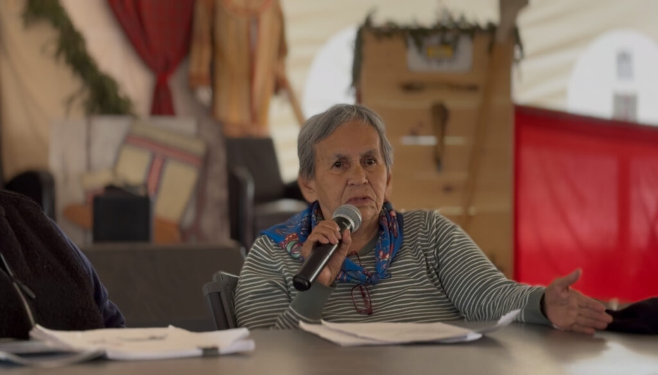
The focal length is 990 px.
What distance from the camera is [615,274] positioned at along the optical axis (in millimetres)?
4516

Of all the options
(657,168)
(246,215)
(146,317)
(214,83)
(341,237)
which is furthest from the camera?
(214,83)

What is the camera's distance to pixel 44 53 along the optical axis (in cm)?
649

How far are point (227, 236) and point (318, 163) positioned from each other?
3.38 m

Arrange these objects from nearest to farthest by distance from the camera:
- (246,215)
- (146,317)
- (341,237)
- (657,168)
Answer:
(341,237), (146,317), (657,168), (246,215)

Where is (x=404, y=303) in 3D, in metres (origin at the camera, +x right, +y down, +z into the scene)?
(0.16, 0.24, 2.04)

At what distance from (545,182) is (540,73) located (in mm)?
2910

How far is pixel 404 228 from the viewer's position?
220 centimetres

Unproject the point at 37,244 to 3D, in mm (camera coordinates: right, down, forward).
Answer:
(-512, 99, 1747)

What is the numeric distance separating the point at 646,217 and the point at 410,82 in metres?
1.23

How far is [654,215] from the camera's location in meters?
4.48

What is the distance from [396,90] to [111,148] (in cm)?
185

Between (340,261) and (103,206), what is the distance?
2201mm

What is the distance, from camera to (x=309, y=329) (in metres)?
1.54

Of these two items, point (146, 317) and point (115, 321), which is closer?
point (115, 321)

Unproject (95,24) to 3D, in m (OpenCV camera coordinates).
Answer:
(-1.58, -1.10, 6.72)

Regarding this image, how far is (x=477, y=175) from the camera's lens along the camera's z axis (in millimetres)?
4750

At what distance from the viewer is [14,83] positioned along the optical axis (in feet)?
21.1

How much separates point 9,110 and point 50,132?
1.58 ft

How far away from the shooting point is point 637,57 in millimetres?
7590

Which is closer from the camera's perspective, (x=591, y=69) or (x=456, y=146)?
(x=456, y=146)

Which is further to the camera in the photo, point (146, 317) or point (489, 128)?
point (489, 128)

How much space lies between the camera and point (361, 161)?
2.14m
